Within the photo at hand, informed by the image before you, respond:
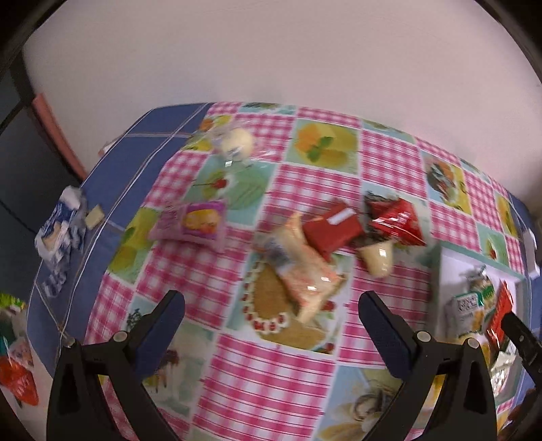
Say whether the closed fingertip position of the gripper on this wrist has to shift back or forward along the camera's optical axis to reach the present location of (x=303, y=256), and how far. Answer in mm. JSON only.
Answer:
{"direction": "forward", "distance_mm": 58}

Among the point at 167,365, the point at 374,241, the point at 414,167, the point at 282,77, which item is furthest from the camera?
the point at 282,77

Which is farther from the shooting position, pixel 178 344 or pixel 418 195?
pixel 418 195

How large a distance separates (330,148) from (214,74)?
31.5 centimetres

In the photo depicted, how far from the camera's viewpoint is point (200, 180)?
0.982 feet

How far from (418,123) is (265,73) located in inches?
12.94

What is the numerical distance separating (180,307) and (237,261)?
139 millimetres

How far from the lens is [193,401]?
15.7cm

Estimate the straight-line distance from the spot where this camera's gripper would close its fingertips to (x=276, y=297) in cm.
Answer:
9.0

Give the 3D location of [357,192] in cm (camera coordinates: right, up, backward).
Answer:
(12.3, 5.7, -27.3)

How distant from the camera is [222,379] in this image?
171 mm

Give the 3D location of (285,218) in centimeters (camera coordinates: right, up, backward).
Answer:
(2.0, 1.8, -25.9)

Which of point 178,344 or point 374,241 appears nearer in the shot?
point 178,344

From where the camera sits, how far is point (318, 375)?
0.557 feet

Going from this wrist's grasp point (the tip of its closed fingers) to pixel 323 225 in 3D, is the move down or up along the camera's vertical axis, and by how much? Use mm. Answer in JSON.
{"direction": "up", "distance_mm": 44}

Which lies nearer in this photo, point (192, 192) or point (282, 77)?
point (192, 192)

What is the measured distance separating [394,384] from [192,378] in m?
0.221

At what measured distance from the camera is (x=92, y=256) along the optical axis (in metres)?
0.244

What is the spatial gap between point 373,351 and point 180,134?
487 mm

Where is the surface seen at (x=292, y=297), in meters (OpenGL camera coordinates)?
(0.024, -0.068, -0.212)

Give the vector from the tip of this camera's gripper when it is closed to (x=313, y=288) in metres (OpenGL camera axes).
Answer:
(0.040, -0.016, -0.052)

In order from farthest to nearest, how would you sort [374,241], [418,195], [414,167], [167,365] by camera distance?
1. [414,167]
2. [418,195]
3. [374,241]
4. [167,365]

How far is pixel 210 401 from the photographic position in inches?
6.23

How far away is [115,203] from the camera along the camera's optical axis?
294 mm

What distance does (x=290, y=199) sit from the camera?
0.273 m

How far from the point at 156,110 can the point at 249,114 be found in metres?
0.324

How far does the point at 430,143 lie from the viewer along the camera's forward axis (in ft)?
1.041
